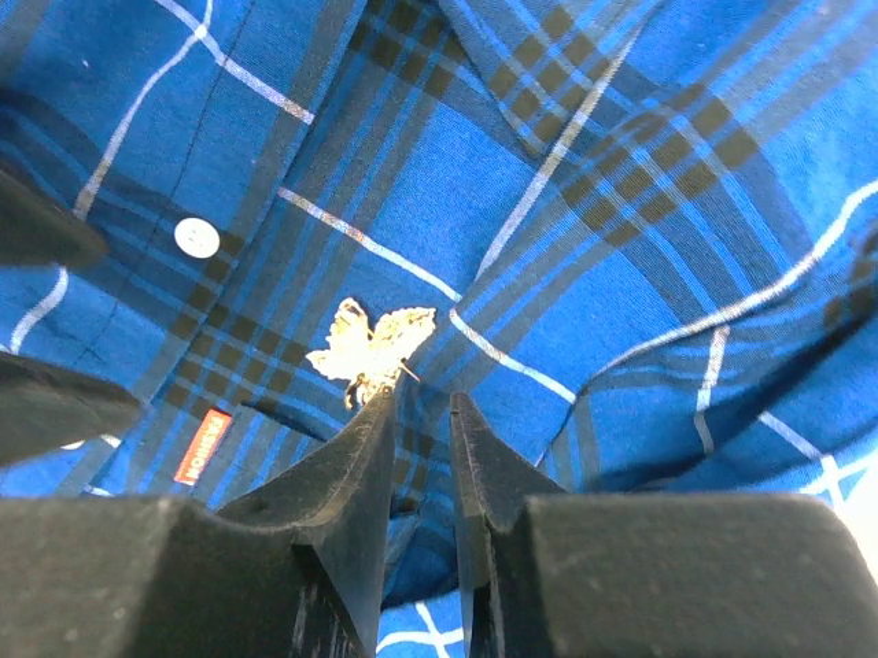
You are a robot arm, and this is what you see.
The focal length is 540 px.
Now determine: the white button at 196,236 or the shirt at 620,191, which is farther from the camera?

white button

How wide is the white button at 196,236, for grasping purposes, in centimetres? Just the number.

1.3

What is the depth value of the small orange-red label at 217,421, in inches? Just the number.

7.0

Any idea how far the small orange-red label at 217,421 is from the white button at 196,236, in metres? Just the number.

0.061

